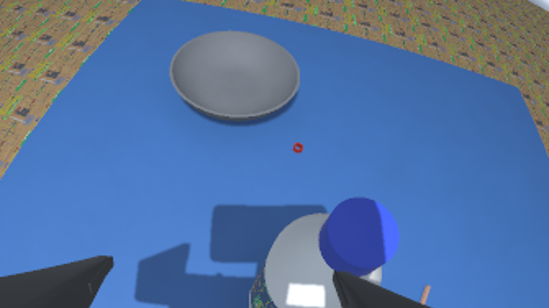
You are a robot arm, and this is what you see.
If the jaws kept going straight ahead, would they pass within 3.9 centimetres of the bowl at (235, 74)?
No
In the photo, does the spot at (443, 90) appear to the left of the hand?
No
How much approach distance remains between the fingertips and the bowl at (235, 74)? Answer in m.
0.304 metres
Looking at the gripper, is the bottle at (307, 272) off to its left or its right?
Right
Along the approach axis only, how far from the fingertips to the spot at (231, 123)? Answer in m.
0.252 metres
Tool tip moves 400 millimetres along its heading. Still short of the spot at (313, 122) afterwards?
No
